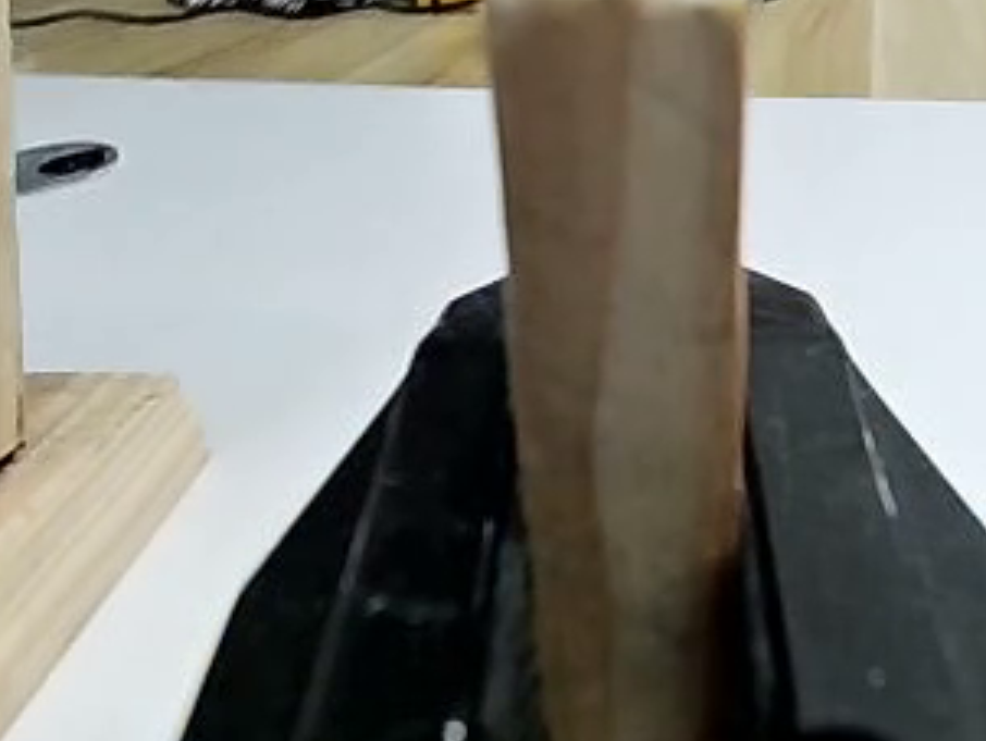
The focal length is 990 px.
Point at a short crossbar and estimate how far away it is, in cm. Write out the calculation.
Position in the image: (618, 295)
Endpoints: (517, 442), (742, 442)
Apparent span = 742 − 517 = 225 px
Actual span ≈ 1.3 cm
Distance = focal length × actual span ÷ apparent span = 990 × 1.3 ÷ 225 = 5.7 cm
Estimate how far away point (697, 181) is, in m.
0.055
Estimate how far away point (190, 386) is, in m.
0.229
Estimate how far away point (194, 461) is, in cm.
20.3
